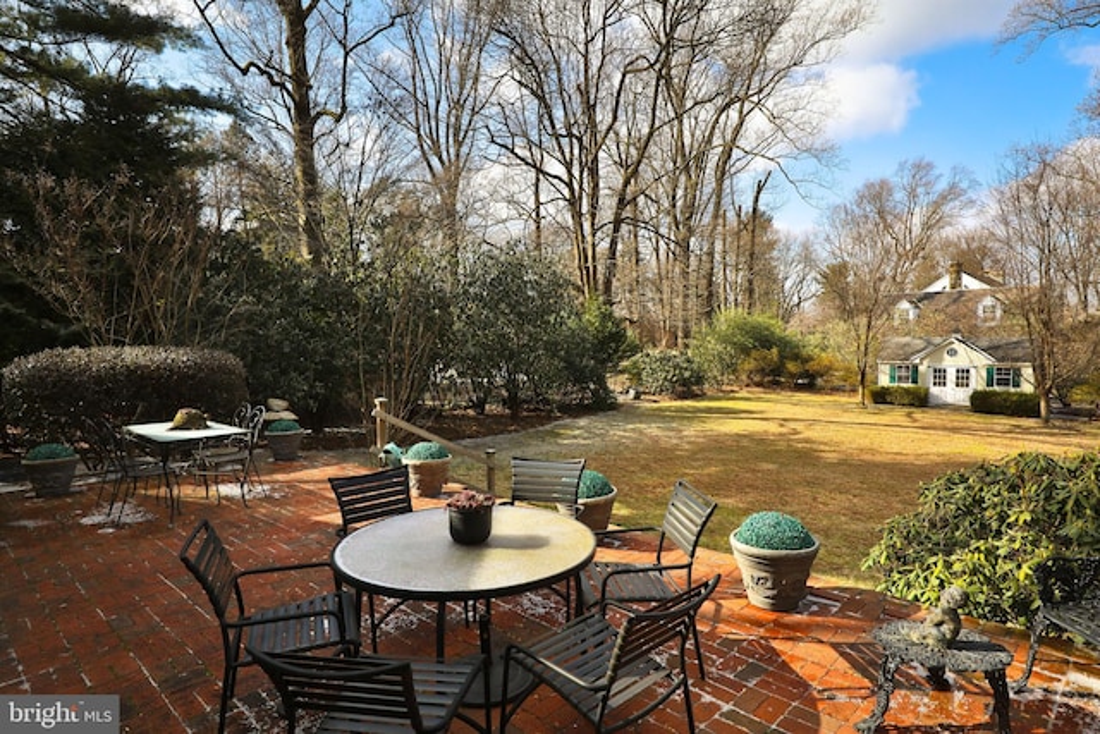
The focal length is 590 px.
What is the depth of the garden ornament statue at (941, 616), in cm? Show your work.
Opposite edges: (963, 589), (912, 641)
Real size ≈ 32.7 cm
Size in the image = √((963 − 912)² + (641 − 589)²) = 73 px
Depth = focal length × real size ÷ size in the image = 590 × 32.7 ÷ 73 = 264.3 cm
